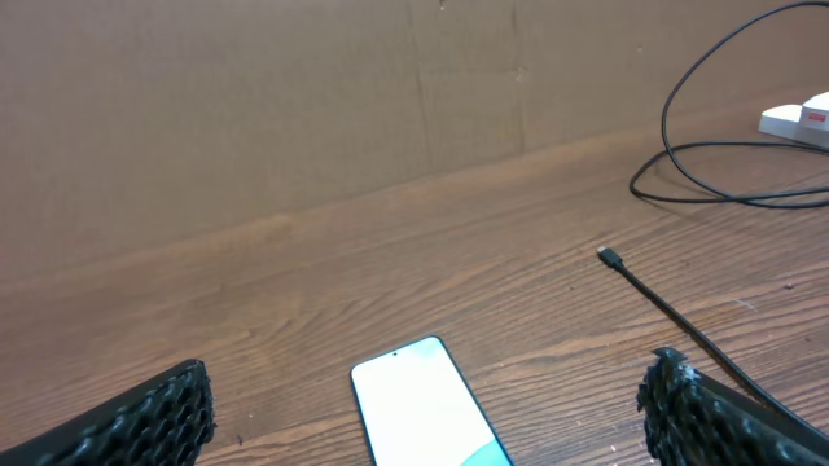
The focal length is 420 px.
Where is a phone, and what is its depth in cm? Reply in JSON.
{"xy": [430, 429], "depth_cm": 26.3}
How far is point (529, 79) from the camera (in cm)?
61.2
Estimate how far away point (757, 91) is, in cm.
69.9
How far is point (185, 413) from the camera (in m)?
0.087
